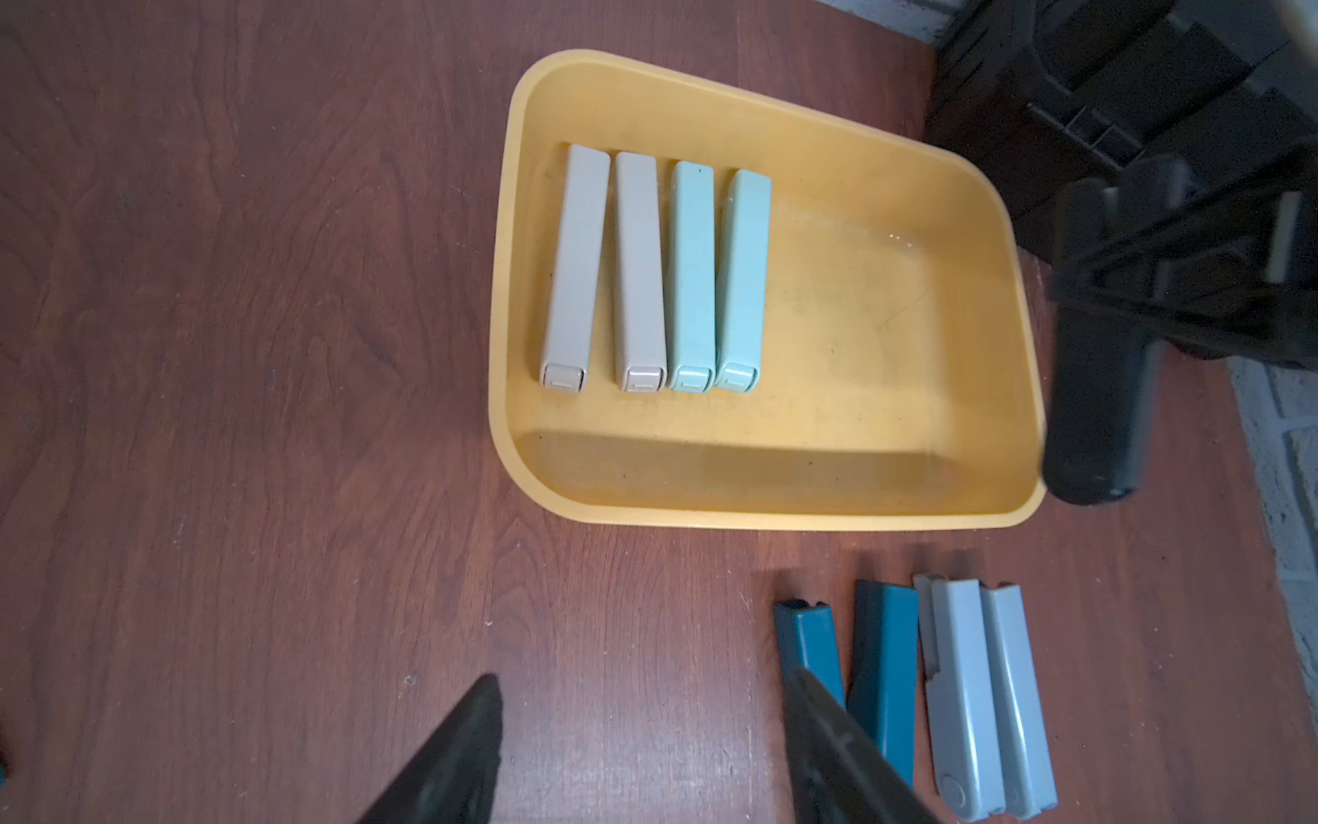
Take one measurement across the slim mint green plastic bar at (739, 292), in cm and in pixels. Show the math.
Physical size ~ 14.6 cm
Edges: (734, 390), (747, 170)
Size in pixels = sqrt((747 - 734)**2 + (390 - 170)**2) = 220 px
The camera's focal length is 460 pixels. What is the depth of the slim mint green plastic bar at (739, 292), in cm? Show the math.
Depth = focal length * physical size / size in pixels = 460 * 14.6 / 220 = 30.5 cm
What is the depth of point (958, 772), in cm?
29.4
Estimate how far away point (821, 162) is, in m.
0.330
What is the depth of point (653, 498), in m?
0.290
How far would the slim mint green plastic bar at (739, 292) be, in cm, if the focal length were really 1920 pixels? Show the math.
Depth = focal length * physical size / size in pixels = 1920 * 14.6 / 220 = 127.4 cm
